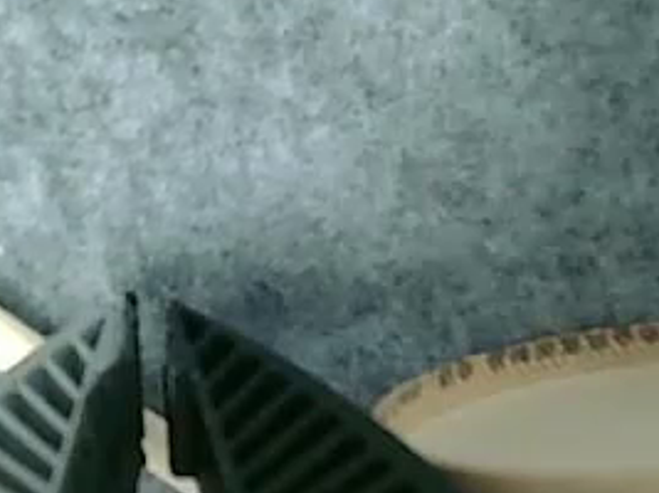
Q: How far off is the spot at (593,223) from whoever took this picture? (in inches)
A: 5.1 inches
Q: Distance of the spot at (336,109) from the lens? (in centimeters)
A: 12.2 centimeters
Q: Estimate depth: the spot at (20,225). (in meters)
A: 0.121 meters
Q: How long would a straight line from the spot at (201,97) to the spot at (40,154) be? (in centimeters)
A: 1.9 centimeters
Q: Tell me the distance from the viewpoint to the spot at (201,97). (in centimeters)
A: 12.0 centimeters
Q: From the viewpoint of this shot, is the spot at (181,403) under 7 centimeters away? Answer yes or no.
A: no
